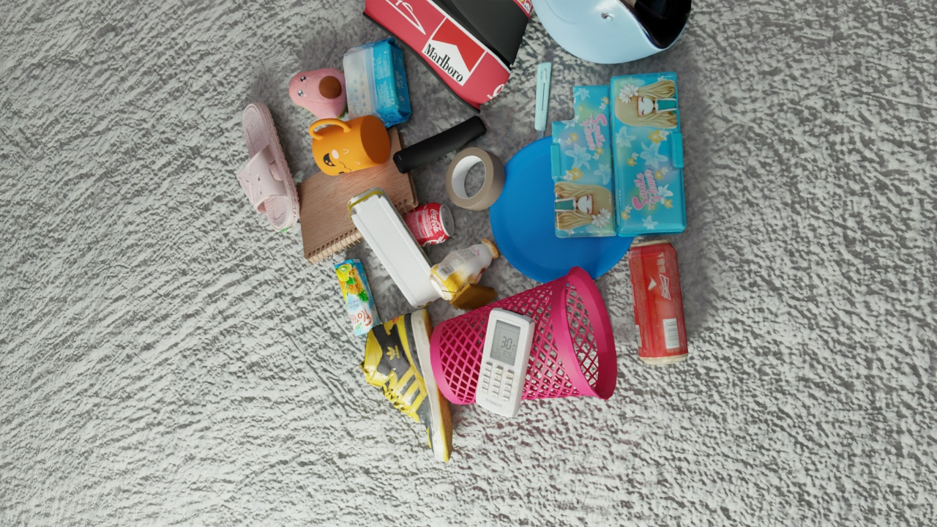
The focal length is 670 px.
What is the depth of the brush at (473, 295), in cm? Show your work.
Opposite edges: (451, 304), (494, 288)
Actual size across the line of sight ≈ 6.8 cm
Size in pixels = √((494 − 451)² + (304 − 288)²) = 46 px
Distance from the camera = focal length × actual size ÷ size in pixels = 670 × 6.8 ÷ 46 = 99.0 cm
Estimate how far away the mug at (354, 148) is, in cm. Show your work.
Opposite edges: (311, 145), (390, 145)
Actual size across the line of sight ≈ 12.3 cm
Size in pixels = 390 − 311 = 79 px
Distance from the camera = focal length × actual size ÷ size in pixels = 670 × 12.3 ÷ 79 = 104.3 cm
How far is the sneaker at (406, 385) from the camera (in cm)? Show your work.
Opposite edges: (407, 313), (441, 461)
Actual size across the line of sight ≈ 23.8 cm
Size in pixels = √((441 − 407)² + (461 − 313)²) = 152 px
Distance from the camera = focal length × actual size ÷ size in pixels = 670 × 23.8 ÷ 152 = 104.9 cm
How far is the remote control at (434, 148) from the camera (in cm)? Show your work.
Opposite edges: (395, 165), (484, 124)
Actual size across the line of sight ≈ 15.2 cm
Size in pixels = √((484 − 395)² + (165 − 124)²) = 98 px
Distance from the camera = focal length × actual size ÷ size in pixels = 670 × 15.2 ÷ 98 = 103.9 cm
